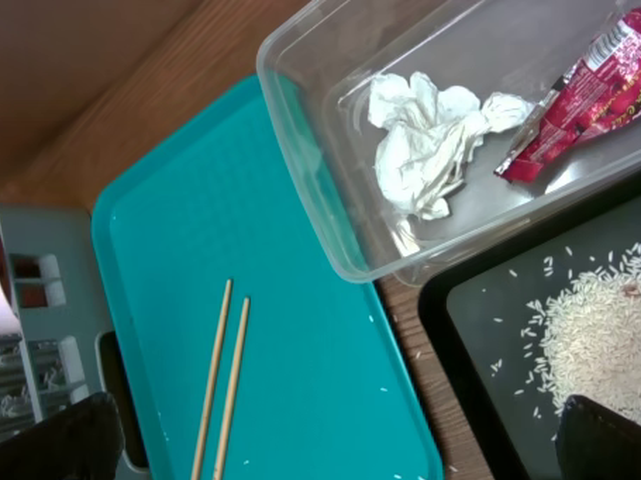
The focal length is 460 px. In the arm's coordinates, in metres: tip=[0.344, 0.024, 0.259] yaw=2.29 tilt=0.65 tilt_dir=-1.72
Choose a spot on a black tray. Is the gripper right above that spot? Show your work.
Black tray: pixel (474, 294)
Spot straight below the gripper: (499, 317)
Offset right in the image ≈ -0.018 m
Offset up in the image ≈ 0.016 m
Image right, in the arm's axes = (cos(yaw), sin(yaw)) = (cos(2.29), sin(2.29)) = (-0.659, 0.752)
Image up, in the arm's axes = (-sin(yaw), cos(yaw)) = (-0.752, -0.659)
Move = offset right × image right + offset up × image up = -0.018 × (-0.659, 0.752) + 0.016 × (-0.752, -0.659) = (0.000, -0.024) m
Goal = tip + move = (0.344, 0.024) + (0.000, -0.024) = (0.344, 0.000) m
Length of the move = √(0.000² + (-0.024)²) = 0.024 m
Lined up (within 0.02 m)? 0.024 ≥ 0.02, so no
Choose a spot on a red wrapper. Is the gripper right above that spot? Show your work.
Red wrapper: pixel (640, 61)
Spot straight below the gripper: (499, 317)
Offset right in the image ≈ 0.090 m
Offset up in the image ≈ 0.165 m
Image right, in the arm's axes = (cos(yaw), sin(yaw)) = (cos(2.29), sin(2.29)) = (-0.659, 0.752)
Image up, in the arm's axes = (-sin(yaw), cos(yaw)) = (-0.752, -0.659)
Move = offset right × image right + offset up × image up = 0.090 × (-0.659, 0.752) + 0.165 × (-0.752, -0.659) = (-0.183, -0.041) m
Goal = tip + move = (0.344, 0.024) + (-0.183, -0.041) = (0.161, -0.017) m
Length of the move = √((-0.183)² + (-0.041)²) = 0.188 m
Lined up (within 0.02 m)? 0.188 ≥ 0.02, so no
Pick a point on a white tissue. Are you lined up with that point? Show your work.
White tissue: pixel (436, 121)
Spot straight below the gripper: (499, 317)
Offset right in the image ≈ -0.042 m
Offset up in the image ≈ 0.145 m
Image right, in the arm's axes = (cos(yaw), sin(yaw)) = (cos(2.29), sin(2.29)) = (-0.659, 0.752)
Image up, in the arm's axes = (-sin(yaw), cos(yaw)) = (-0.752, -0.659)
Move = offset right × image right + offset up × image up = -0.042 × (-0.659, 0.752) + 0.145 × (-0.752, -0.659) = (-0.081, -0.127) m
Goal = tip + move = (0.344, 0.024) + (-0.081, -0.127) = (0.263, -0.103) m
Length of the move = √((-0.081)² + (-0.127)²) = 0.151 m
Lined up (within 0.02 m)? 0.151 ≥ 0.02, so no
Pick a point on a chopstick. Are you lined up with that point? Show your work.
Chopstick: pixel (226, 297)
Spot straight below the gripper: (499, 317)
Offset right in the image ≈ -0.254 m
Offset up in the image ≈ 0.008 m
Image right, in the arm's axes = (cos(yaw), sin(yaw)) = (cos(2.29), sin(2.29)) = (-0.659, 0.752)
Image up, in the arm's axes = (-sin(yaw), cos(yaw)) = (-0.752, -0.659)
Move = offset right × image right + offset up × image up = -0.254 × (-0.659, 0.752) + 0.008 × (-0.752, -0.659) = (0.161, -0.196) m
Goal = tip + move = (0.344, 0.024) + (0.161, -0.196) = (0.505, -0.172) m
Length of the move = √(0.161² + (-0.196)²) = 0.254 m
Lined up (within 0.02 m)? 0.254 ≥ 0.02, so no
